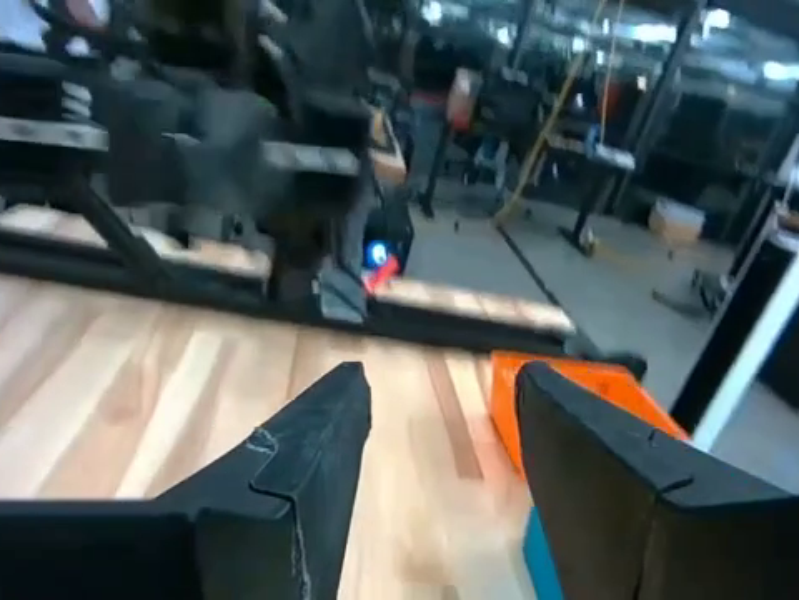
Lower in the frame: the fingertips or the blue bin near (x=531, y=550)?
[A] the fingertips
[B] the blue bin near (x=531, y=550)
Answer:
B
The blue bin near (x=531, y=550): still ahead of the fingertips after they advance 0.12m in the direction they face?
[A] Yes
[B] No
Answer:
A
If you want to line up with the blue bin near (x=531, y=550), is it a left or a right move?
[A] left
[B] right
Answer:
B
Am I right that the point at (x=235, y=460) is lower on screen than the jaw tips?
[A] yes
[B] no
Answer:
A
